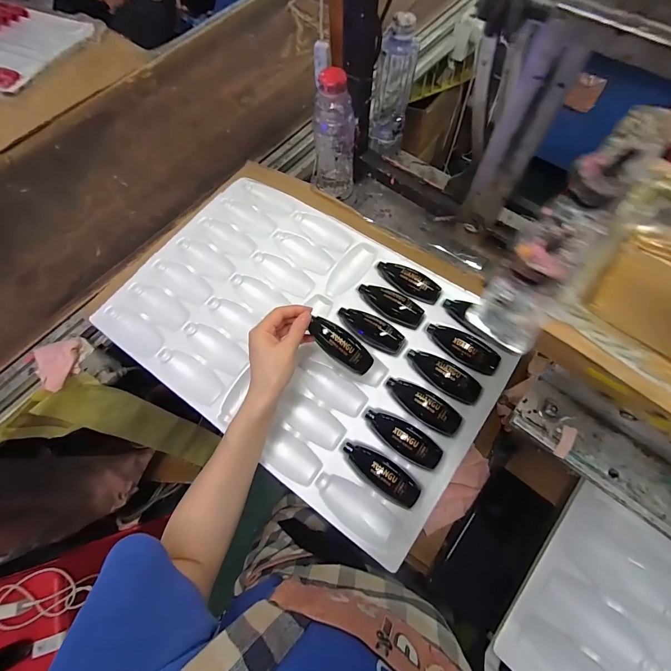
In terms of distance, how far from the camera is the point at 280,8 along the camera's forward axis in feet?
3.293

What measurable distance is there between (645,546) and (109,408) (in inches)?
33.18

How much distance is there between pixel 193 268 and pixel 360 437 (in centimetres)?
36.9

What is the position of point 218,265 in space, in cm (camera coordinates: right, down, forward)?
(-18.6, -11.2, 55.9)

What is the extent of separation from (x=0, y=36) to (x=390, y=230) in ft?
3.895

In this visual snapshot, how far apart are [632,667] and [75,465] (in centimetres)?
106.8

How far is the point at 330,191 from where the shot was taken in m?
0.639

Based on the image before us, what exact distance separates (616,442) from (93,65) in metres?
1.312

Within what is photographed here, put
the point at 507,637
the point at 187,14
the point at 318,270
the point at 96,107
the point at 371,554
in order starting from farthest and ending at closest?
the point at 187,14 → the point at 96,107 → the point at 318,270 → the point at 371,554 → the point at 507,637

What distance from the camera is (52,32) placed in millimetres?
926

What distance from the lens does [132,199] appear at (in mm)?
724

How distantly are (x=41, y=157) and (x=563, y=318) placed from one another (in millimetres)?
1056

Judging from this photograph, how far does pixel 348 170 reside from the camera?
584mm

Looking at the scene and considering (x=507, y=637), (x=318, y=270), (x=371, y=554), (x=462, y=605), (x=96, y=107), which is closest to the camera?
(x=507, y=637)

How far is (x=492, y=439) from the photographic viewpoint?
456 millimetres

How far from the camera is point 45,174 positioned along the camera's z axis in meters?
0.767

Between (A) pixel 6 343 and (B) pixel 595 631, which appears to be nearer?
(B) pixel 595 631

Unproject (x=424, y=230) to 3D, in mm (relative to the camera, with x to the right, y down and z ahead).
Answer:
(157, -185, 618)

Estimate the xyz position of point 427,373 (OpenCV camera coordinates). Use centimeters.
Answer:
(12.6, 5.1, 48.3)

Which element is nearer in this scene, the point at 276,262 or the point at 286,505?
the point at 276,262

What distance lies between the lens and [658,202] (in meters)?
0.228

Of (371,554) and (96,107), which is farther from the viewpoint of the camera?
(96,107)

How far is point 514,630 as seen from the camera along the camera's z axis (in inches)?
13.38
